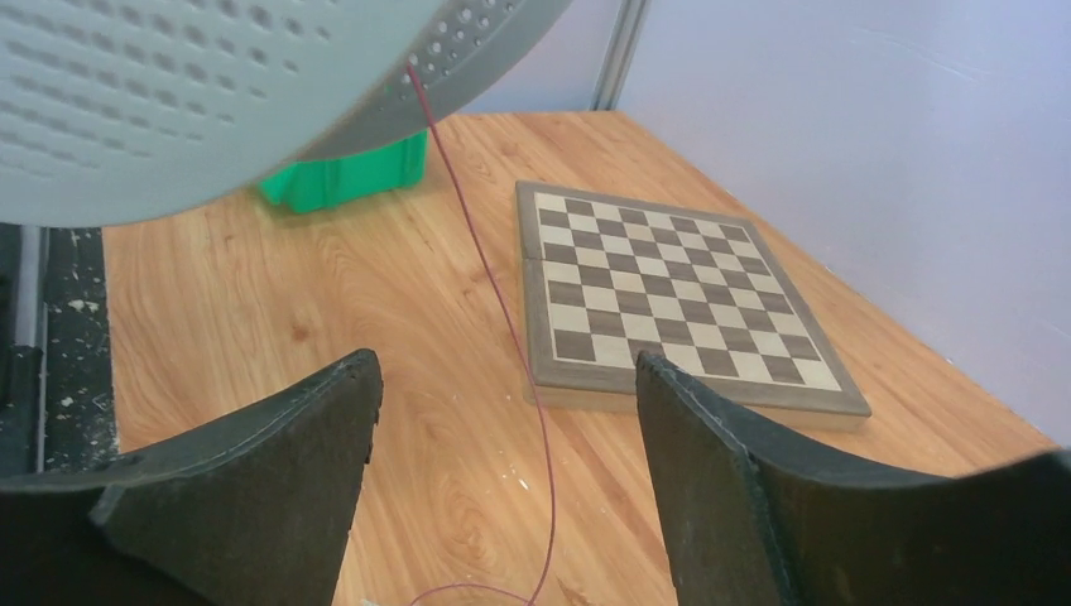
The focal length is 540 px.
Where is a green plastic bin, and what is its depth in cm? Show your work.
Location: (321, 183)
Edges: (265, 197), (424, 157)
Apparent span = sqrt((424 - 265)^2 + (197 - 157)^2) = 164 px
True span: about 16.3 cm
Depth = focal length * true span / apparent span = 540 * 16.3 / 164 = 53.7 cm
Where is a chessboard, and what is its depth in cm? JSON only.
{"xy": [656, 278], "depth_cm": 51.3}
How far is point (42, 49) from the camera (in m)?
0.068
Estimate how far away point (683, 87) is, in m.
0.783
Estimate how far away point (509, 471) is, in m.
0.355
